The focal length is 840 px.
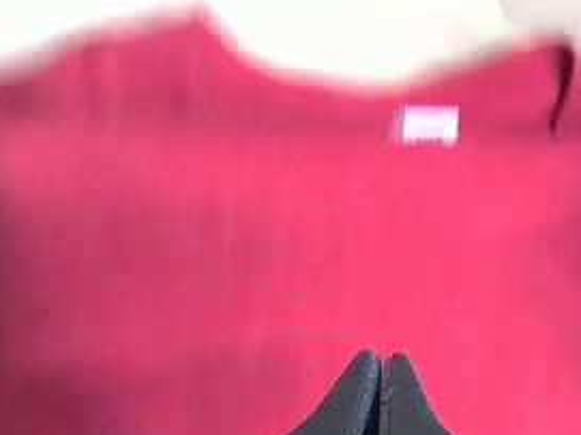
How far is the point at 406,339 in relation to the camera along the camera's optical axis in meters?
0.249

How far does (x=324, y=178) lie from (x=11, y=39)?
0.085 meters

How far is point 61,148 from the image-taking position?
0.643 ft

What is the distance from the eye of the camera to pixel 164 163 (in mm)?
210

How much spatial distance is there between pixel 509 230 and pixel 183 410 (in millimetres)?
126

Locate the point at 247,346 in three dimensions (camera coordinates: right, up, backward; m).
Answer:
(-0.011, -0.033, -0.219)

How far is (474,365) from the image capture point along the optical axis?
262 millimetres

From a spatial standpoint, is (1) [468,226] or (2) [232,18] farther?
(1) [468,226]

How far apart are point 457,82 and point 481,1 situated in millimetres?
33

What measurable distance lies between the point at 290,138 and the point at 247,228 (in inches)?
1.19

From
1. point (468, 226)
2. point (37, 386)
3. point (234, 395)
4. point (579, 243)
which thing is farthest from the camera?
point (579, 243)

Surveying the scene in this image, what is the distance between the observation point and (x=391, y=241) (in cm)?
24.7

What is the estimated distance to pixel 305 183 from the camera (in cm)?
23.3

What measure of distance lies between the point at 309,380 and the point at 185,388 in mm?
37

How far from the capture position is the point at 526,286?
278mm

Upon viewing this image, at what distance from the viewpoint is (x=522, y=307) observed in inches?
10.88

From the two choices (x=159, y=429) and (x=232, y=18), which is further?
(x=232, y=18)

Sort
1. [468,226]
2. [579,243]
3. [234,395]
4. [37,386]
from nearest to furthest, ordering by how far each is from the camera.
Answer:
[37,386]
[234,395]
[468,226]
[579,243]

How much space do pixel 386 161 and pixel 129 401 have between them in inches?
3.99

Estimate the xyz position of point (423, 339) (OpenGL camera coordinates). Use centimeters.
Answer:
(4.1, -3.7, -25.2)

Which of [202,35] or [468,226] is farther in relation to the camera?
[468,226]

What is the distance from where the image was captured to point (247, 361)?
0.716 ft

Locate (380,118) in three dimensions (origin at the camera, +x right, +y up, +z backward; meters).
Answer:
(0.028, 0.030, -0.256)
